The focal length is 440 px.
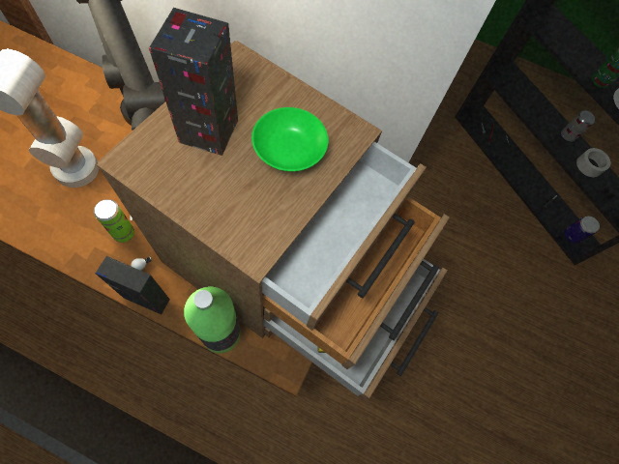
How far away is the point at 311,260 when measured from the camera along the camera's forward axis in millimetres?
723

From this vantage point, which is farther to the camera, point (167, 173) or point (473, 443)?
point (473, 443)

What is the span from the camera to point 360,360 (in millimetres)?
920

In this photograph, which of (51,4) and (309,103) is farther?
(51,4)

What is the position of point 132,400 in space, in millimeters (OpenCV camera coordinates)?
(-630, 602, 1569)

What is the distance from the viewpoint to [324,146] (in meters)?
0.680

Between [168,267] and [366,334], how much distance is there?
1.867 feet

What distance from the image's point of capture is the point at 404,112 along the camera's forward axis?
1.176 m

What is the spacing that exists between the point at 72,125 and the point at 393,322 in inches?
33.92

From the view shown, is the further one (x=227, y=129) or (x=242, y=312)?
(x=242, y=312)

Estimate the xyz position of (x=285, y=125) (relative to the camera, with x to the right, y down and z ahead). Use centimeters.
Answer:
(-3.8, -17.3, 71.1)

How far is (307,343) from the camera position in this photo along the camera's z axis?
924 mm

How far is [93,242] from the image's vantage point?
1.071 m

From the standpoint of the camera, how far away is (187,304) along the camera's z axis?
787mm

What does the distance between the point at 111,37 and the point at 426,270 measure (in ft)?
2.756

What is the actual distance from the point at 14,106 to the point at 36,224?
0.339m

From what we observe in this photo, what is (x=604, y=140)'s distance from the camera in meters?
2.230
